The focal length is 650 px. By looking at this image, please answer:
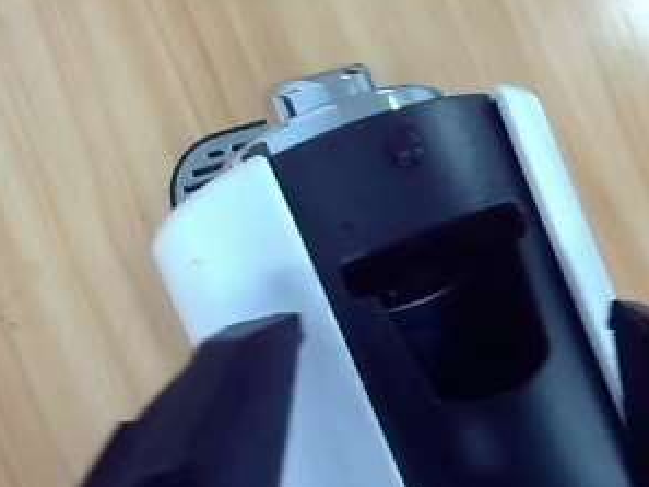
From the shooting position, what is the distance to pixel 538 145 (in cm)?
14.1

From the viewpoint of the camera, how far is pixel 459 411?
0.12m

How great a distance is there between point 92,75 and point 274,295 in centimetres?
25.9

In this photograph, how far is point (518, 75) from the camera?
38.2cm

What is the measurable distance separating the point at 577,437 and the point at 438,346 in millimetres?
34

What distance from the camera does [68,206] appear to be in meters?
0.34

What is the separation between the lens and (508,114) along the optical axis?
0.14 metres

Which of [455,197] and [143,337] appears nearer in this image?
[455,197]

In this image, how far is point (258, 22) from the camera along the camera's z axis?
1.212 ft

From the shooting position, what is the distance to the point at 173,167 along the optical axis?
0.35 metres

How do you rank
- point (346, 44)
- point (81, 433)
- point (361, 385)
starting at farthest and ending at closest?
point (346, 44), point (81, 433), point (361, 385)

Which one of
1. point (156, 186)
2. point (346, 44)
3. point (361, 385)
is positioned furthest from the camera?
point (346, 44)

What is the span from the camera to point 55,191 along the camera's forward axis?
0.34 metres

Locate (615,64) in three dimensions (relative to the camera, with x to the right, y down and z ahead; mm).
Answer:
(176, -111, 393)

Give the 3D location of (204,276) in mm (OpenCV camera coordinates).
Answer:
(-24, 7, 140)

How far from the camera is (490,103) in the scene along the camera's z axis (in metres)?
0.14

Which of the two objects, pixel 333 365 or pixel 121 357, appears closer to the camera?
pixel 333 365

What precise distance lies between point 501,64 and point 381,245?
11.46 inches

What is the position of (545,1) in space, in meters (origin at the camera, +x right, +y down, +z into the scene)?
(0.130, -0.143, 0.394)

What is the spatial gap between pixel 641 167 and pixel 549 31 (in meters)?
0.10

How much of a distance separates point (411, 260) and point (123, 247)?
0.24 m

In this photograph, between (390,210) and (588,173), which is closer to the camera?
(390,210)

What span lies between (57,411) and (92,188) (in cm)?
10.5
